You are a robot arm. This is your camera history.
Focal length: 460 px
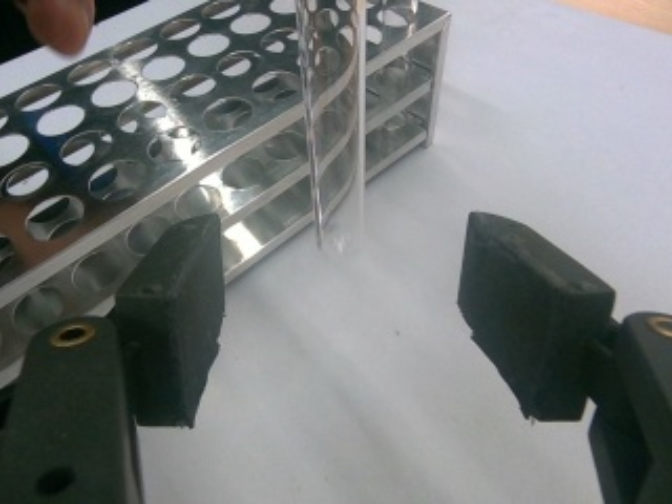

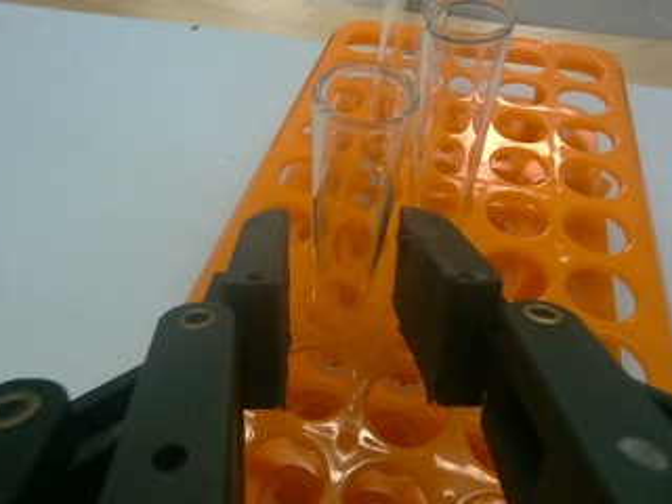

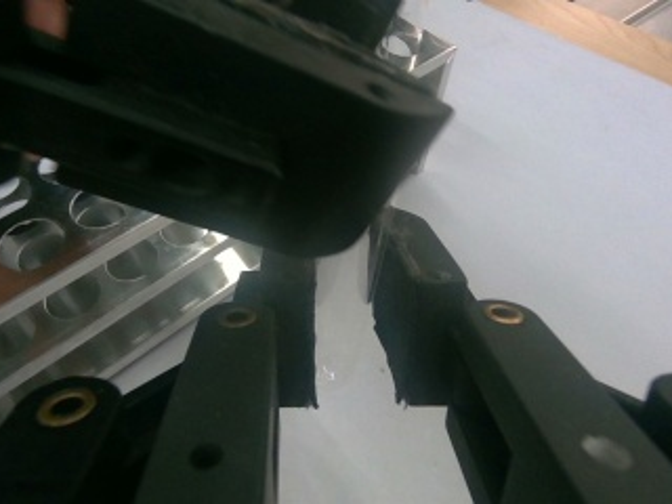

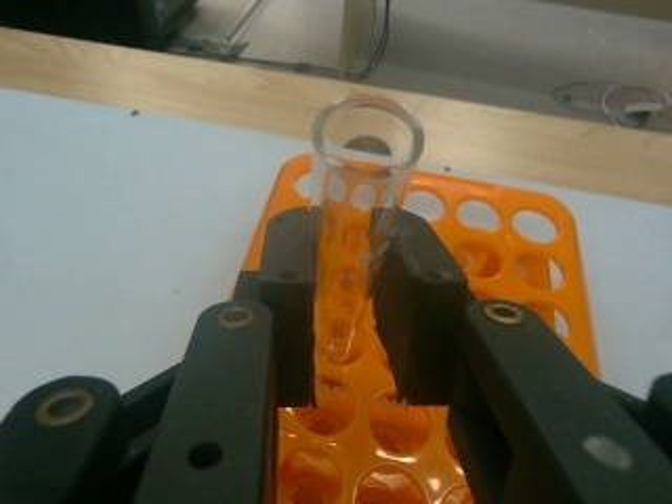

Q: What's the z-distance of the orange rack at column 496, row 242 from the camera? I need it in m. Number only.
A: 0.181
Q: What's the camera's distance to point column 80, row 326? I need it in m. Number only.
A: 0.197
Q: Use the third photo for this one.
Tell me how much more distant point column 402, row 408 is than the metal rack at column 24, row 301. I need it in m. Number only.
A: 0.058
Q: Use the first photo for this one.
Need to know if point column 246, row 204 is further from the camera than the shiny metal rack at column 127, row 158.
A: Yes.
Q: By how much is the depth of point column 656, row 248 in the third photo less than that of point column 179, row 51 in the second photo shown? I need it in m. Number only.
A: 0.062
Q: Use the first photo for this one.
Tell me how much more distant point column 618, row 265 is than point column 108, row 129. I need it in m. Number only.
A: 0.040
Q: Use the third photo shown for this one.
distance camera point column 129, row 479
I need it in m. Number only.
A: 0.068
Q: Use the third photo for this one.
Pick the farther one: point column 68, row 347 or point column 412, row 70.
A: point column 412, row 70
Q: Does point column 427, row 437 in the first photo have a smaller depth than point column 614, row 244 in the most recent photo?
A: Yes.
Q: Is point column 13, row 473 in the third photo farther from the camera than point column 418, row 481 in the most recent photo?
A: No.
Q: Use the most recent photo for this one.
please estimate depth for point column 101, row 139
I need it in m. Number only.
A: 0.272
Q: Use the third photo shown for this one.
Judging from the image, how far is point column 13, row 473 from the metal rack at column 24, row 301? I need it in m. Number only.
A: 0.082
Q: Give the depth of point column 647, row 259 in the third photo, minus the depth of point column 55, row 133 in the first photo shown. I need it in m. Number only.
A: 0.062
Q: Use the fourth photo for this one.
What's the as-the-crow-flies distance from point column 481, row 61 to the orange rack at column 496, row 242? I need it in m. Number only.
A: 1.658
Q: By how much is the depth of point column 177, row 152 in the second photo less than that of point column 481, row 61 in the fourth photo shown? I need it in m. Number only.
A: 1.398
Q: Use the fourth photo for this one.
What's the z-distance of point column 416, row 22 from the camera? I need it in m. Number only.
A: 1.779
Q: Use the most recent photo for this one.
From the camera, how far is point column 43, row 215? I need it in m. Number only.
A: 0.233
